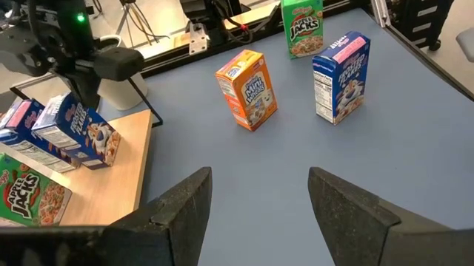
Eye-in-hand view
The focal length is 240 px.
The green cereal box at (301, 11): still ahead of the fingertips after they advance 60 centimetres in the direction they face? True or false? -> False
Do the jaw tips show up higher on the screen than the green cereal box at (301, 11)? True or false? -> False
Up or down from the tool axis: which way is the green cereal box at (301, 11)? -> Up
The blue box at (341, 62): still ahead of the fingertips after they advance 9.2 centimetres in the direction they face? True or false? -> True
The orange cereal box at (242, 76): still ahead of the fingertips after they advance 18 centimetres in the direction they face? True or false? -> True
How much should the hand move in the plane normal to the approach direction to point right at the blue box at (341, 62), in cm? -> 12.3 centimetres right; 3.9 centimetres up
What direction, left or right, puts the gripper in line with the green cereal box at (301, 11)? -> Right
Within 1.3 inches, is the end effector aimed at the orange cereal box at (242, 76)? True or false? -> True
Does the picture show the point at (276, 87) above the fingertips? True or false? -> True
